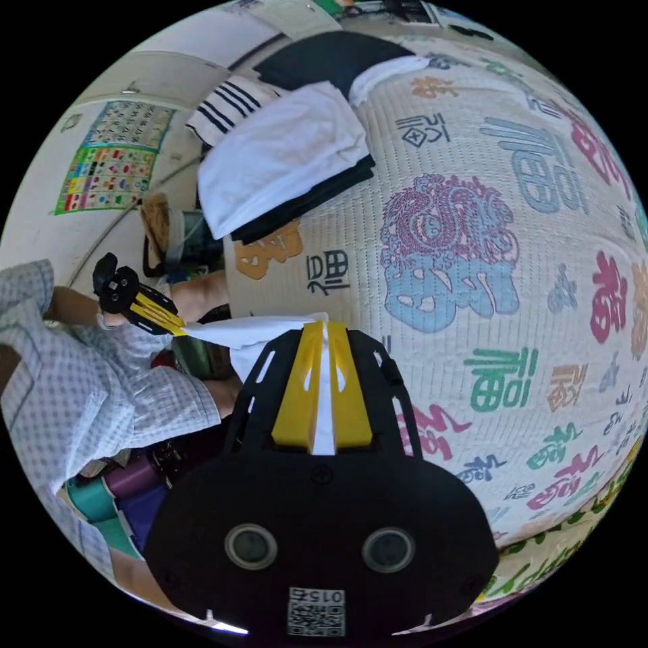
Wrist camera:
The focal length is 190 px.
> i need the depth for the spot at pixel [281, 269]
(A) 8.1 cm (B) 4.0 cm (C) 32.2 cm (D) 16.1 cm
(C) 32.2 cm
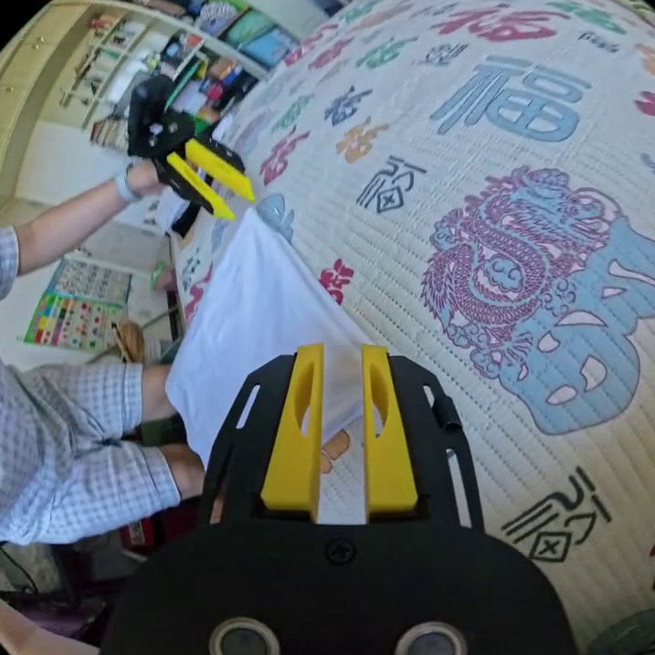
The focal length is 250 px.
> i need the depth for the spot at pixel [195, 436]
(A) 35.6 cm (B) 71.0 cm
(A) 35.6 cm
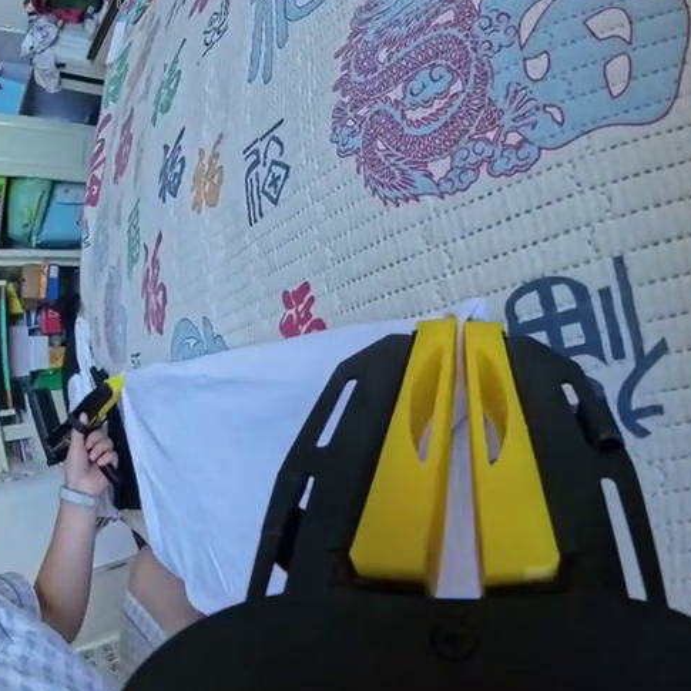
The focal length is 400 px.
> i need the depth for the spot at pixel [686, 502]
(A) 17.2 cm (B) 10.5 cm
(B) 10.5 cm
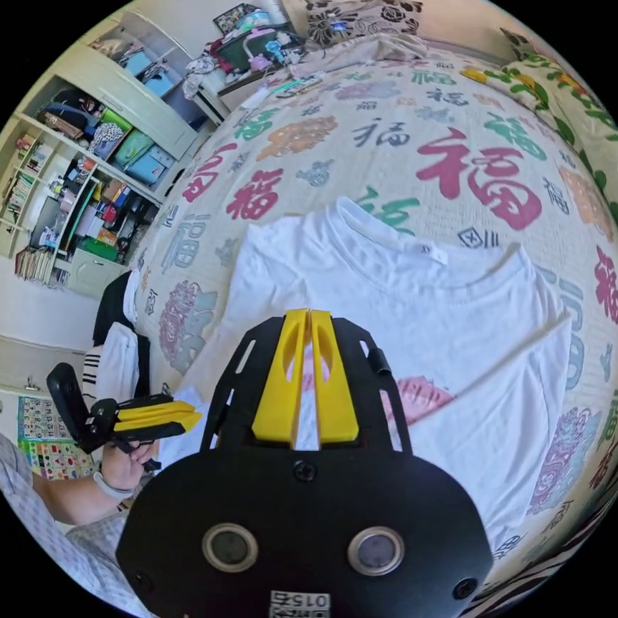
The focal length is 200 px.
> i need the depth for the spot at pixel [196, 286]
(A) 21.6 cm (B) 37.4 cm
(B) 37.4 cm
